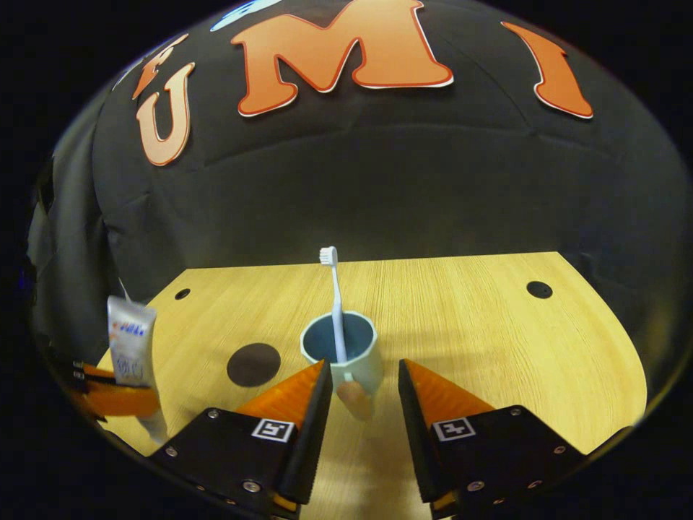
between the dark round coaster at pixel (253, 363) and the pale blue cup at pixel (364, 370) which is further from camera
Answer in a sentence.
As for the dark round coaster at pixel (253, 363) and the pale blue cup at pixel (364, 370), the farther away is the dark round coaster.
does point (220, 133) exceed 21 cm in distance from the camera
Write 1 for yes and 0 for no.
1
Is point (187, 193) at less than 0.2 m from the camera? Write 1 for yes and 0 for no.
0
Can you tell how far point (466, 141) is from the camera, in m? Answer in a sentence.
Relative to the camera, point (466, 141) sits at a depth of 0.280 m.
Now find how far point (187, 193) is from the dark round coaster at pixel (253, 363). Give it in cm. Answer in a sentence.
The vector from the dark round coaster at pixel (253, 363) to point (187, 193) has a length of 43.9 cm.
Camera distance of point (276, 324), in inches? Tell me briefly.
Measured from the camera, point (276, 324) is 13.7 in away.
